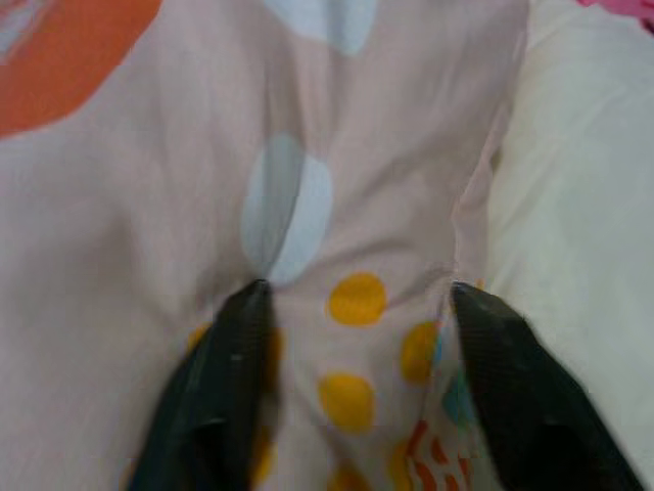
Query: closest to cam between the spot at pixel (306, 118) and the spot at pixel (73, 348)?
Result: the spot at pixel (73, 348)
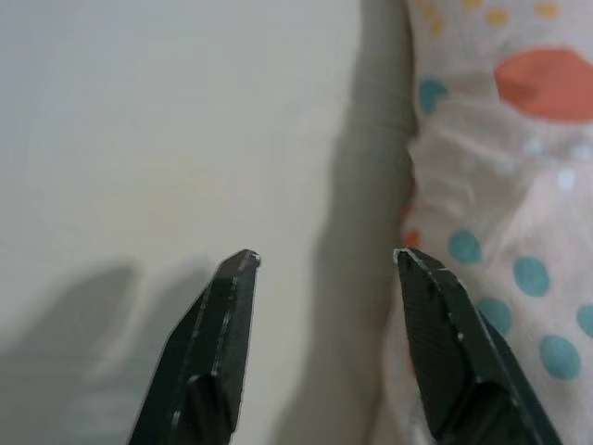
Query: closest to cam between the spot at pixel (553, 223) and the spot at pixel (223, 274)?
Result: the spot at pixel (223, 274)
